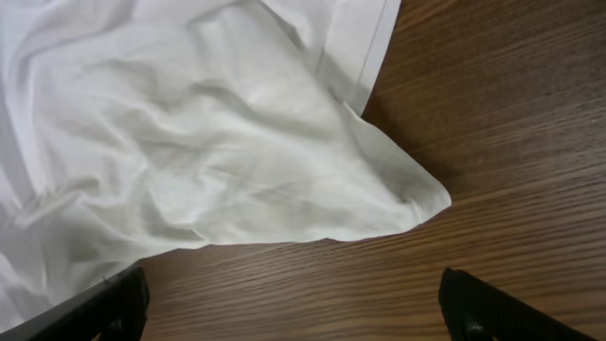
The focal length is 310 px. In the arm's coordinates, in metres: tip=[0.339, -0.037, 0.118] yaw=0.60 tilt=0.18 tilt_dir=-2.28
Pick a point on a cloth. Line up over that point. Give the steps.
Cloth: pixel (186, 145)
Going straight down, the gripper lands at: (334, 137)
Gap right in the picture ≈ -0.113 m
Gap up in the picture ≈ -0.018 m
Picture right, in the arm's axes = (cos(yaw), sin(yaw)) = (cos(0.60), sin(0.60)) = (0.825, 0.565)
Picture up, in the arm's axes = (-sin(yaw), cos(yaw)) = (-0.565, 0.825)
Move = gap right × picture right + gap up × picture up = -0.113 × (0.825, 0.565) + (-0.018) × (-0.565, 0.825) = (-0.083, -0.079) m
Goal = tip + move = (0.339, -0.037) + (-0.083, -0.079) = (0.256, -0.116) m
Distance to move = √((-0.083)² + (-0.079)²) = 0.115 m
Lined up before the move (within 0.02 m)? 0.115 ≥ 0.02, so no
